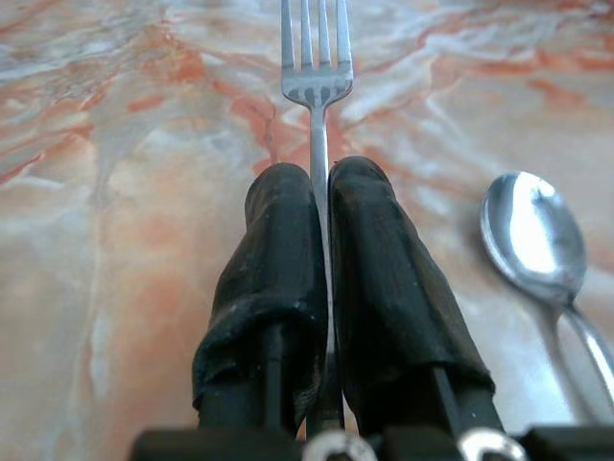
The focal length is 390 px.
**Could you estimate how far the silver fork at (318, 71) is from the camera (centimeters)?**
12.6

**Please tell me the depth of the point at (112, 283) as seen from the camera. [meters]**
0.153

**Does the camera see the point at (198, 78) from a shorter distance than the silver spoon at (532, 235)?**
No

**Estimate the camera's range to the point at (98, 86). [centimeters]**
28.1

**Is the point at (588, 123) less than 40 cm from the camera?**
Yes

